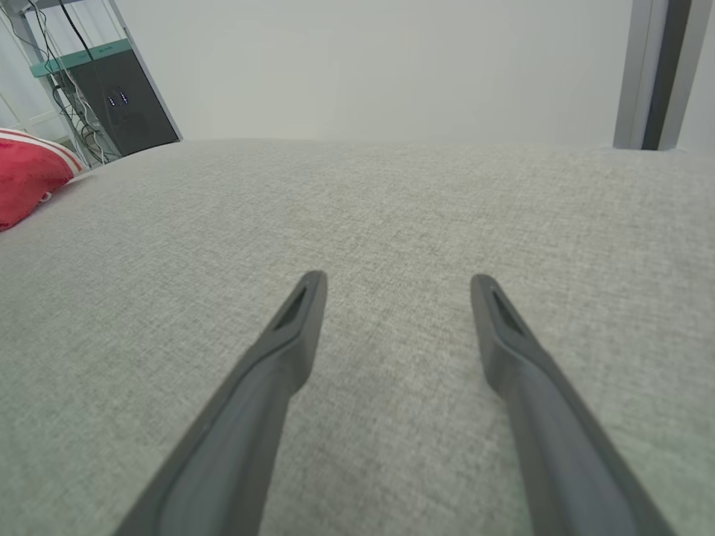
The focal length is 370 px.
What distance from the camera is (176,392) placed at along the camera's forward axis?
12.0cm

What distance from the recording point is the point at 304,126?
0.740 m

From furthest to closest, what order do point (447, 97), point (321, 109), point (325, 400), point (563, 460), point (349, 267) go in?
point (321, 109) > point (447, 97) > point (349, 267) > point (325, 400) > point (563, 460)

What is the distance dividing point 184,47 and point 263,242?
819 mm

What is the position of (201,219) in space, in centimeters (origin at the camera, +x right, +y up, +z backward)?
(-9.1, 2.9, -22.5)

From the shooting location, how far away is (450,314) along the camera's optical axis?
116 millimetres

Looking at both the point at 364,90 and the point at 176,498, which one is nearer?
the point at 176,498

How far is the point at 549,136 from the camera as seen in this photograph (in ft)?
1.570

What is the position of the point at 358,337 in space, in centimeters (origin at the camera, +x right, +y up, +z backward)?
(0.0, -2.2, -11.8)

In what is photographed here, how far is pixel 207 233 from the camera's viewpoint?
8.15 inches

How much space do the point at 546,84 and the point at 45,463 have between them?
55.7 cm

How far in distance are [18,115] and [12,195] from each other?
6.553 feet

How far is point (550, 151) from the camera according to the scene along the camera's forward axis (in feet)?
0.650

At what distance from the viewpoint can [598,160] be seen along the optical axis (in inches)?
6.99

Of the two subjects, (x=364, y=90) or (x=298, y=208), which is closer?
(x=298, y=208)

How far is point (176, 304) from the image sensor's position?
0.519 feet

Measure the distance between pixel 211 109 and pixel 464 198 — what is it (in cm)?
86.5

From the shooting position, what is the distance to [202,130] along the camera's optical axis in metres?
0.933

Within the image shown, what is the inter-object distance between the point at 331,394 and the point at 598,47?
501 mm

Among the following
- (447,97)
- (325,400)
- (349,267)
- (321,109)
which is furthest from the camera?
(321,109)

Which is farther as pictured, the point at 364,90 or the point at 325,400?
the point at 364,90

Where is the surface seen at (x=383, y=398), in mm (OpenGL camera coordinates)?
(7, -36, -99)

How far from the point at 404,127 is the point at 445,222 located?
498mm
